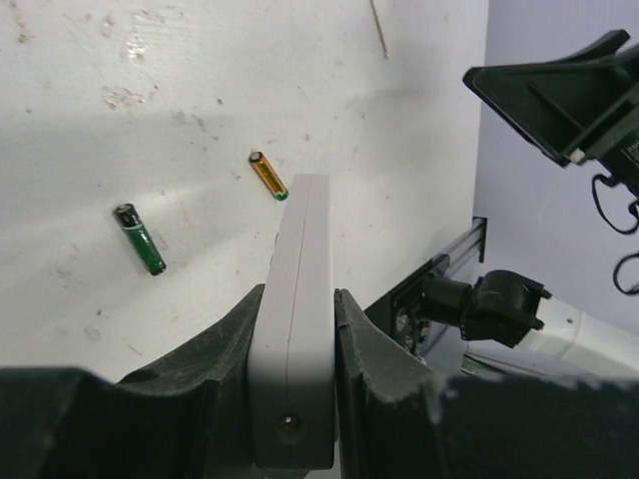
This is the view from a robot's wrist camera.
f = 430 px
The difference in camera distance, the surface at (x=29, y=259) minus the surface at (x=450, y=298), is -37.4 centimeters.
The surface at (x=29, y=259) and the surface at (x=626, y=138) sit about 37.3 centimeters from each other.
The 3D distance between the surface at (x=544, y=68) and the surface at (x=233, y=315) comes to 28.4 centimeters.
